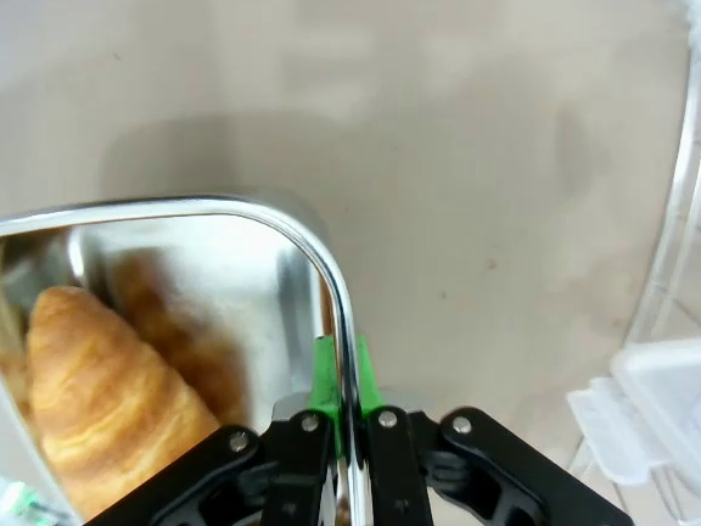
Along the camera's viewing axis, the point at (418, 374) is twenty-three centimetres out.
The range from the camera to the point at (225, 314) is seventeen centimetres.
The image puts the point at (223, 287) at a depth of seventeen centimetres.
Of the point at (464, 389) and the point at (94, 12), nearest the camera position is the point at (94, 12).
Relative to the camera, the point at (385, 20) sits at a depth of fifteen centimetres.
Relative to the camera, the point at (551, 379) sits at a depth of twenty-two centimetres.
